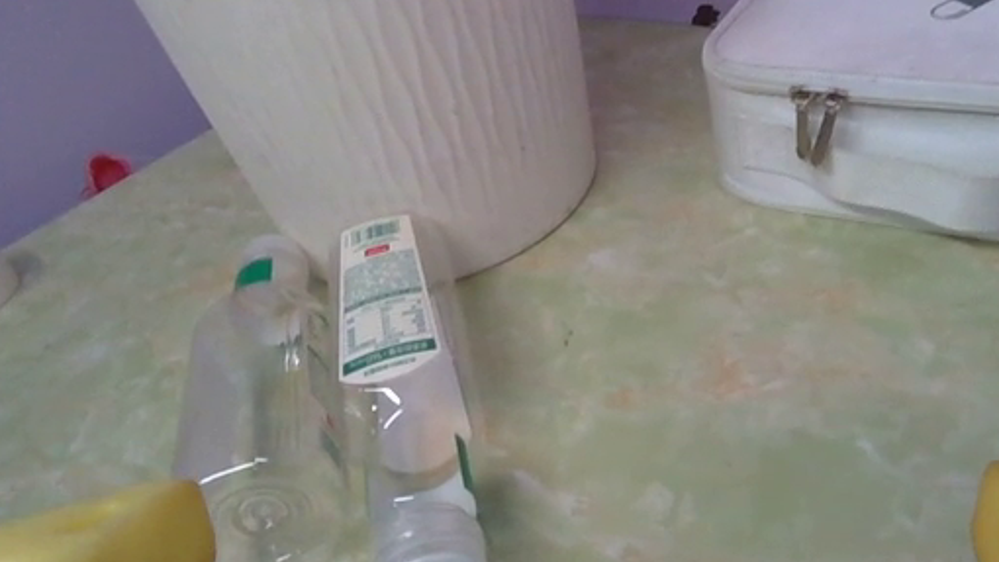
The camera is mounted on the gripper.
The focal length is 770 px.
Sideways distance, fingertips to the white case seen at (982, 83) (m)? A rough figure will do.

right by 0.18 m

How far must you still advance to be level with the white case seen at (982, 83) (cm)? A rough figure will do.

27 cm

